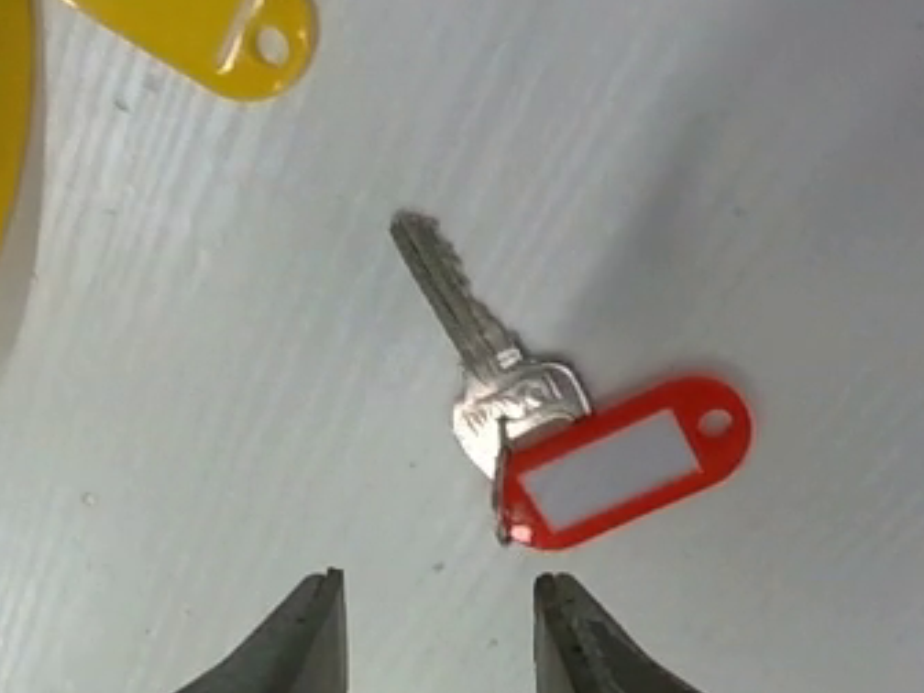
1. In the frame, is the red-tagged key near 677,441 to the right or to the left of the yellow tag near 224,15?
right
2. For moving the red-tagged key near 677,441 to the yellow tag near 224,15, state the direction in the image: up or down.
up
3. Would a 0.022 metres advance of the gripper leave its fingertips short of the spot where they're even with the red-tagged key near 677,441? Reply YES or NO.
YES
